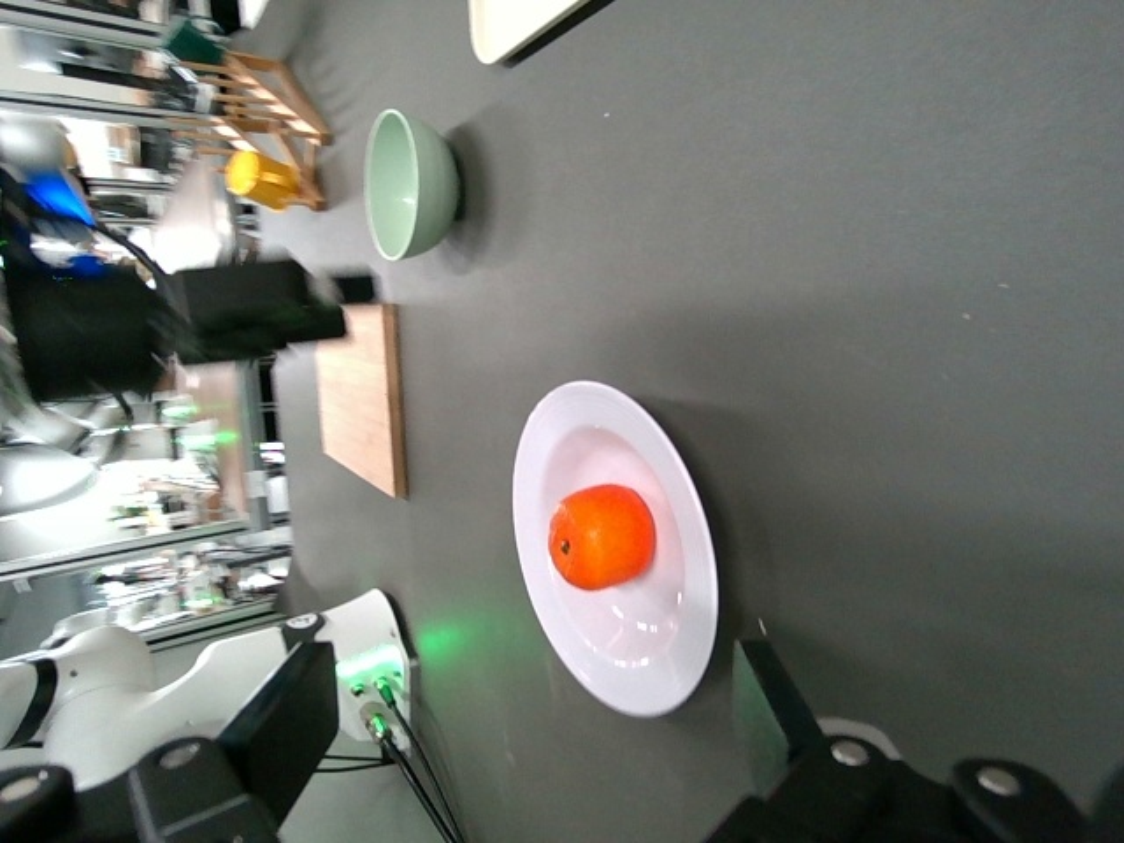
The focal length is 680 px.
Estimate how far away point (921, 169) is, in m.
0.282
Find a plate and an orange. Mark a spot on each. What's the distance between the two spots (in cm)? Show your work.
Plate: at (661, 650), depth ≈ 42.4 cm
Orange: at (603, 536), depth ≈ 42.0 cm
Gap in the image plane ≈ 8.1 cm
Depth gap = 42.4 - 42.0 = 0.4 cm
Total distance = √(gap in the image plane² + depth gap²) = √(8.1² + 0.4²) = 8.1 cm
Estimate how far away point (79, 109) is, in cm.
171.9
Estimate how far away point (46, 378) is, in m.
0.305
